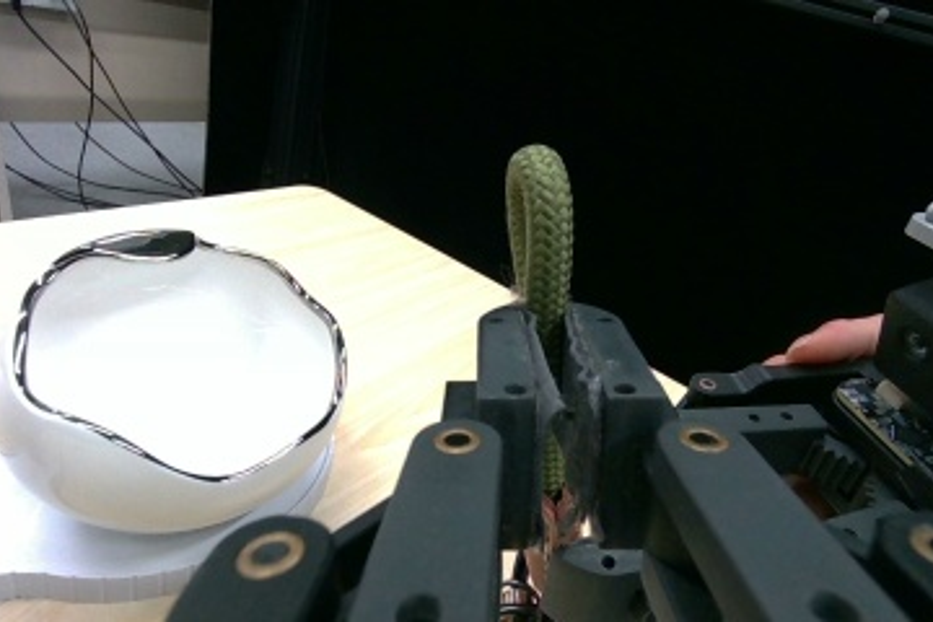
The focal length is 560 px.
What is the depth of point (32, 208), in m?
1.57
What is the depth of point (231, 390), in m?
0.29
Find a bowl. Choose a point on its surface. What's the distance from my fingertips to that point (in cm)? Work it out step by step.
Where the fingertips would meet: pixel (548, 348), depth ≈ 11.4 cm
Bowl: pixel (167, 387), depth ≈ 27.3 cm
Ahead = object depth - fingertip depth = 27.3 - 11.4 = 15.9 cm
Right of the fingertips ≈ -17.2 cm
Down from the fingertips ≈ 3.0 cm
Straight-line distance = sqrt(ahead^2 + right^2 + down^2) = sqrt(15.9^2 + (-17.2)^2 + 3.0^2) = 23.6 cm
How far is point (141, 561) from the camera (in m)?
0.23
